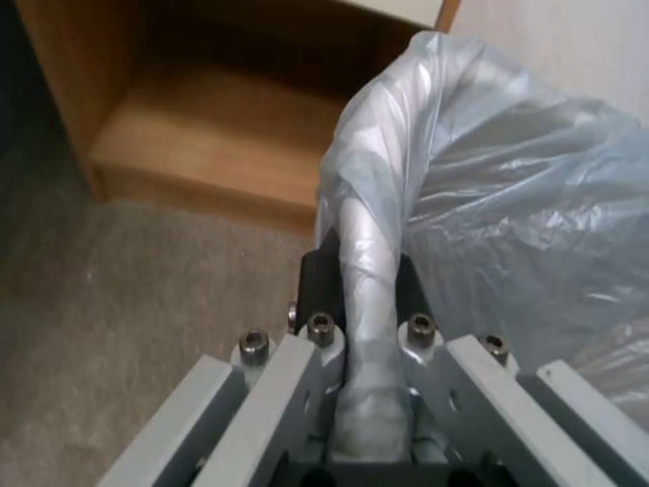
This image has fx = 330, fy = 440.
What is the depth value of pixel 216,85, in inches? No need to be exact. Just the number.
22
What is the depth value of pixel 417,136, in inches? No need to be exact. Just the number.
5
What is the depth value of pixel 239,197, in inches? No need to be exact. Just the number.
19
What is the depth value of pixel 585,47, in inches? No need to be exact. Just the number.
23
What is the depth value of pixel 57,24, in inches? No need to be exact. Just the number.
14
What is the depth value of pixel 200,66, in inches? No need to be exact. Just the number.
23
